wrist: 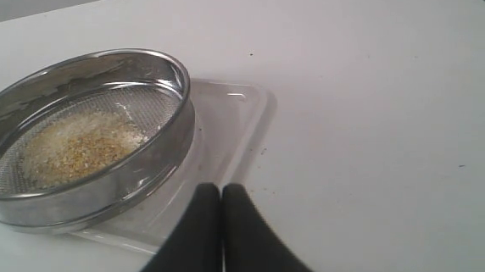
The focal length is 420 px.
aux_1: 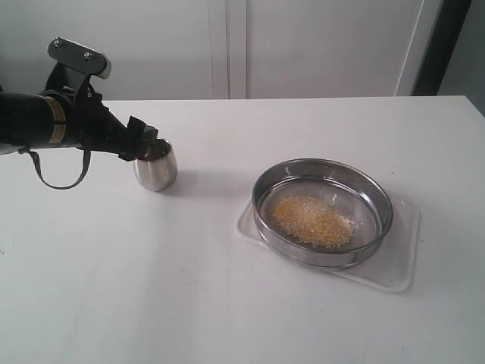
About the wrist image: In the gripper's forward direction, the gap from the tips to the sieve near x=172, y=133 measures 0.214 m.
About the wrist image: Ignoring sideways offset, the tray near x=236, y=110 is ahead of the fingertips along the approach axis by 0.286 m.
